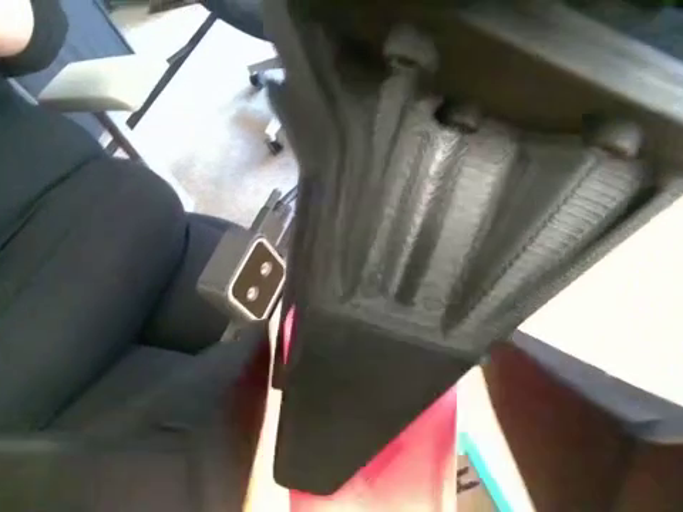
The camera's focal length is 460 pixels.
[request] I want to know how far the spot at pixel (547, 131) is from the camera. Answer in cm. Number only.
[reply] 4.9
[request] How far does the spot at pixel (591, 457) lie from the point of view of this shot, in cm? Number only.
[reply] 6.7
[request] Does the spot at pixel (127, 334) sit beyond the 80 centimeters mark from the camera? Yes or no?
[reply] No.
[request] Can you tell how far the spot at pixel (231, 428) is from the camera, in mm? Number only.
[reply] 75
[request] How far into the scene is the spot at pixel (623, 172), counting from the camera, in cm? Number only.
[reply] 5.0
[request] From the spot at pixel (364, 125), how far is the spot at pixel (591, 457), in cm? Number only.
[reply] 5.8
